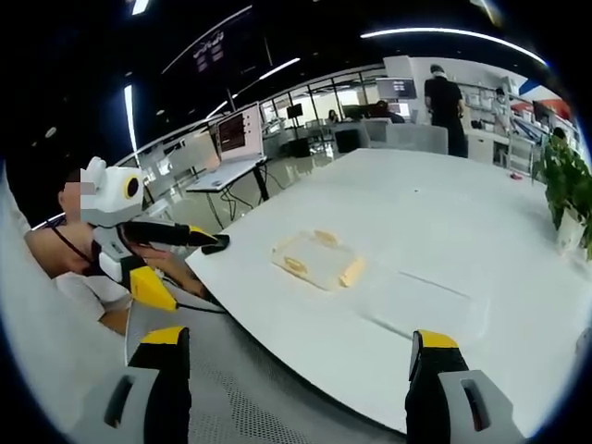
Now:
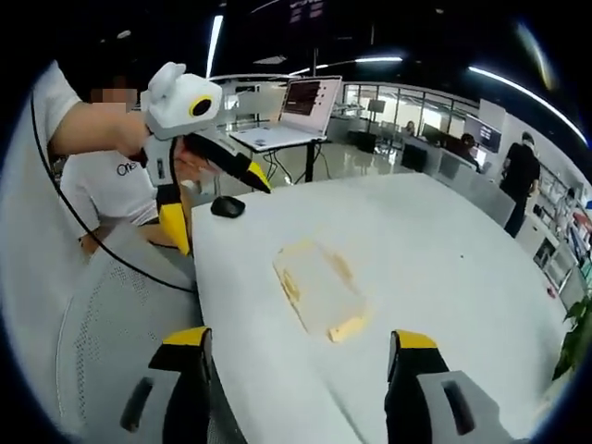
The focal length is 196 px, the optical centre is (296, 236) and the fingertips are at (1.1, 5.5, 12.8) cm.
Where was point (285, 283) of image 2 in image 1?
[290, 267]
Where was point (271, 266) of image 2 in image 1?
[271, 264]
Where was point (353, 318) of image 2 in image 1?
[352, 263]
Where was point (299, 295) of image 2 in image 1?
[305, 268]
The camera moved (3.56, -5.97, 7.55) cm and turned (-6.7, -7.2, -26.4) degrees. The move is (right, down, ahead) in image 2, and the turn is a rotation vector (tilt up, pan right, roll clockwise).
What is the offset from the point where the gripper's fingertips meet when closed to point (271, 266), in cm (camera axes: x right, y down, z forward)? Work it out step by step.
Match in image 1: (271, 264)
Lens distortion: small
With the camera's turn undone = (271, 264) rotated by (6.7, 7.2, 26.4) degrees = (291, 233)
Parallax in y = 233 - 266 = -33 px
Pixels from centre = 233 - 236 = -3 px
Depth = (focal length × move down - pixels from centre × move ahead) / parallax = (196 × (-5.97) - (-3) × 7.55) / (-33) = (-1170.12 - (-22.65)) / (-33) = -1147.47 / (-33) = 34.8 cm
Right of the camera ≈ -4.6 cm
Down from the camera ≈ 5.5 cm
Offset = (right, down, depth) - fingertips = (-4.6, 5.5, 34.8) - (1.1, 5.5, 12.8) = (-5.7, 0.0, 22.0) cm
Between the fingers? no
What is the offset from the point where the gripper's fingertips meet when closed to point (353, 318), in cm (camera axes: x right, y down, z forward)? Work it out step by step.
Match in image 1: (352, 263)
Lens distortion: too large to triangulate
Estimated depth ≈ 26.9 cm
Right of the camera ≈ 8.6 cm
Down from the camera ≈ 12.4 cm
Offset = (right, down, depth) - fingertips = (8.6, 12.4, 26.9) - (1.1, 5.5, 12.8) = (7.5, 6.9, 14.1) cm
Between the fingers? no
